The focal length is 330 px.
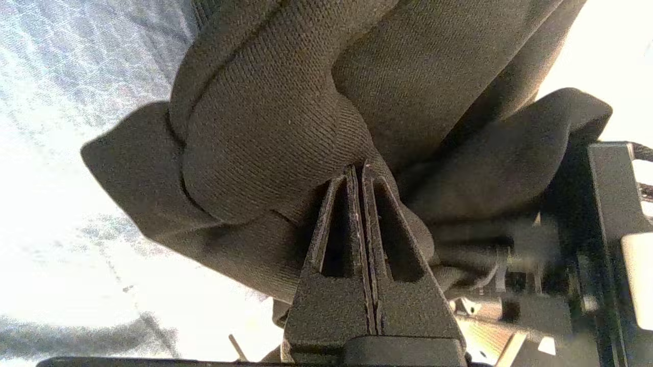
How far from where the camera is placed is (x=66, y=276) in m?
0.14

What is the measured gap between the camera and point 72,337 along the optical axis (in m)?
0.15

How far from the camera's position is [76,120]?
0.12 m

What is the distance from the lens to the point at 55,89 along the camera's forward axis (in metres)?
0.11

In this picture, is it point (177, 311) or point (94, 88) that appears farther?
point (177, 311)

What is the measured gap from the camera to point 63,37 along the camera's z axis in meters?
0.11

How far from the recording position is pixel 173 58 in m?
0.13

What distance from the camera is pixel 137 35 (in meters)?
0.12

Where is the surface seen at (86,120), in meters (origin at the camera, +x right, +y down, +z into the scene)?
(-0.088, -0.025, 0.120)

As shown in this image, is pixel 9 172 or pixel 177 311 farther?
pixel 177 311

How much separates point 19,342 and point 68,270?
0.03 m

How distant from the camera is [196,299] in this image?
0.20 m

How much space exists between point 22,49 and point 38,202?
52 millimetres

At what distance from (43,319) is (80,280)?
0.062 ft

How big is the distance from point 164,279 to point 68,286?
1.74 inches

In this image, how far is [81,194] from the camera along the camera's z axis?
0.13 m

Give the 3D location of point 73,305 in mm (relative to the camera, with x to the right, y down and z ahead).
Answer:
(-109, 51, 141)

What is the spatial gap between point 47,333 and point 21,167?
0.07m

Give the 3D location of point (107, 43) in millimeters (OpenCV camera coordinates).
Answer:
(-77, -51, 116)
